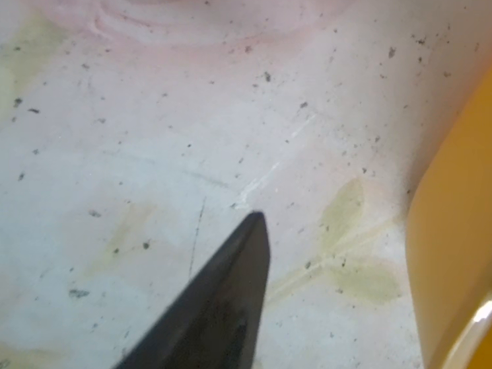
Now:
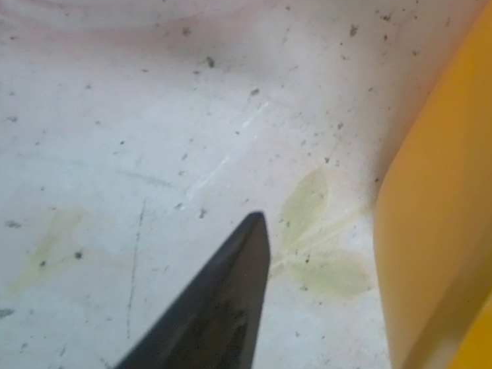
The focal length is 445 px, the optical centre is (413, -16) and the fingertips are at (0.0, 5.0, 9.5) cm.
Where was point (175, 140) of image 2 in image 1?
[234, 145]
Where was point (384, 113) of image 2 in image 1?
[417, 129]
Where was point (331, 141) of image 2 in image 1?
[368, 153]
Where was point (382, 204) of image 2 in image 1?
[413, 214]
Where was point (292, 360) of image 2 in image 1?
[326, 360]
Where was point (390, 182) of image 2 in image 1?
[420, 193]
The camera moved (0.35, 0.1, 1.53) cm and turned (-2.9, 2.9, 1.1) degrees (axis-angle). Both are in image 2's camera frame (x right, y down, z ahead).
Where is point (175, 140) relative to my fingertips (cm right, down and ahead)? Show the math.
In image 1: (234, 145)
Lens distortion: small
Corrected for the turn = (234, 145) rotated by (2.9, -2.9, -1.1) degrees = (214, 127)
Parallax in x = 214 − 175 = 39 px
Pixels from centre = 214 − 413 = -199 px
Depth = (focal length × move right − pixels from centre × move ahead) / parallax = (445 × 0.35 − (-199) × 1.53) / 39 = (155.75 − (-304.47)) / 39 = 460.22 / 39 = 11.8 cm
Right of the camera ≈ -6.3 cm
Down from the camera ≈ 3.9 cm
From the fingertips = (right, down, depth) − fingertips = (-6.3, 3.9, 11.8) − (0.0, 5.0, 9.5) = (-6.3, -1.1, 2.3) cm
Between the fingers? no
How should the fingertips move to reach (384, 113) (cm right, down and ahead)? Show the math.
In image 1: (417, 129)
Lens distortion: small
Corrected for the turn = (417, 129) rotated by (2.9, -2.9, -1.1) degrees = (397, 105)
Parallax in x = 397 − 384 = 13 px
Pixels from centre = 397 − 413 = -16 px
Depth = (focal length × move right − pixels from centre × move ahead) / parallax = (445 × 0.35 − (-16) × 1.53) / 13 = (155.75 − (-24.48)) / 13 = 180.23 / 13 = 13.9 cm
Right of the camera ≈ -0.9 cm
Down from the camera ≈ 3.7 cm
From the fingertips = (right, down, depth) − fingertips = (-0.9, 3.7, 13.9) − (0.0, 5.0, 9.5) = (-0.9, -1.3, 4.4) cm
Between the fingers? no
